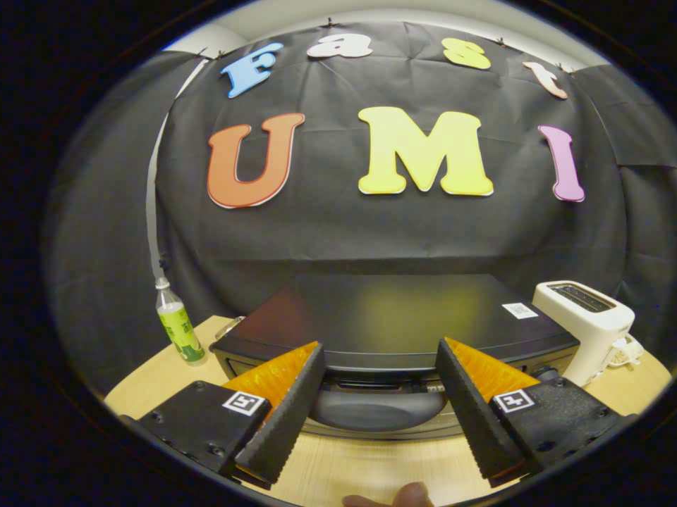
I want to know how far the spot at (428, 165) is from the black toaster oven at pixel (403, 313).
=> 44.7cm
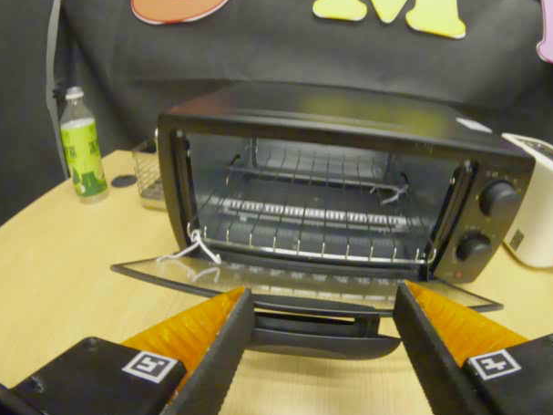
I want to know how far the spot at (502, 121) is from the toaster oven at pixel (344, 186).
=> 46.8cm
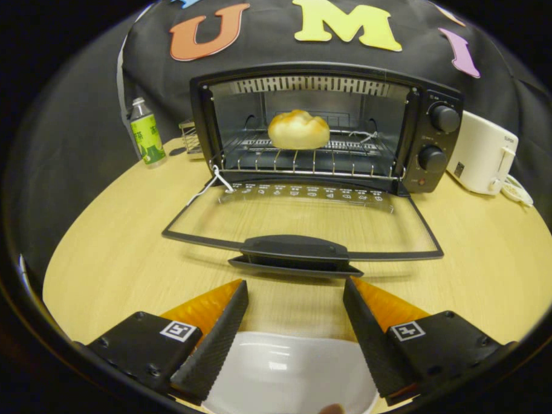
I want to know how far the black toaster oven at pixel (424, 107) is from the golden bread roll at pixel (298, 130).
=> 15.0cm
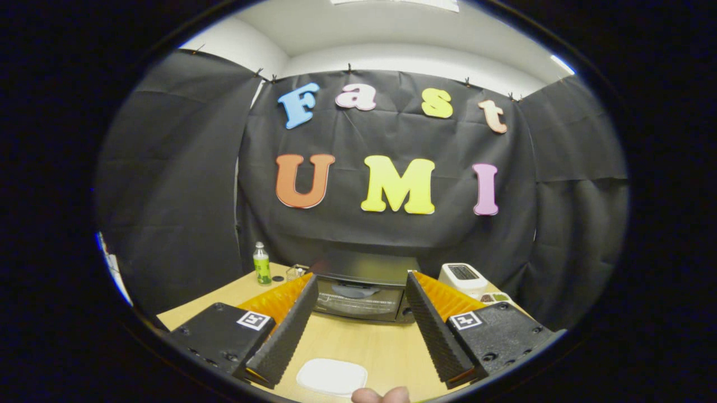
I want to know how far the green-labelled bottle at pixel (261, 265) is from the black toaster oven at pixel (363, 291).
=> 40.7cm
